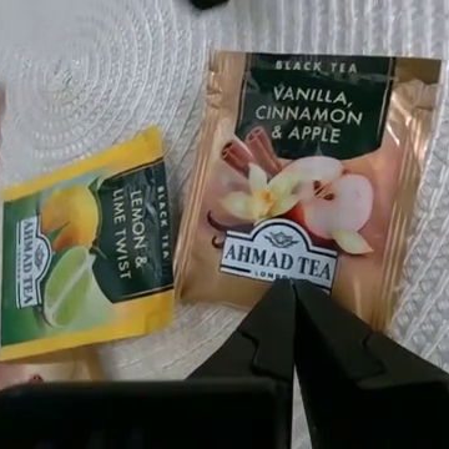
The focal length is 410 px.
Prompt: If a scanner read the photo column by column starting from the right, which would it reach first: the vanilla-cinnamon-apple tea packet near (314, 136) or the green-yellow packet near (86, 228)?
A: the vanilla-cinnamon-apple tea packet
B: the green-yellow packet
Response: A: the vanilla-cinnamon-apple tea packet

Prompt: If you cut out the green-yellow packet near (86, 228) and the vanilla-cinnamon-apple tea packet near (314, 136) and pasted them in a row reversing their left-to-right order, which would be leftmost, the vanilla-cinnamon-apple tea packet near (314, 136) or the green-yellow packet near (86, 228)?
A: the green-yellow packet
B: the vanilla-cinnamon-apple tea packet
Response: B: the vanilla-cinnamon-apple tea packet

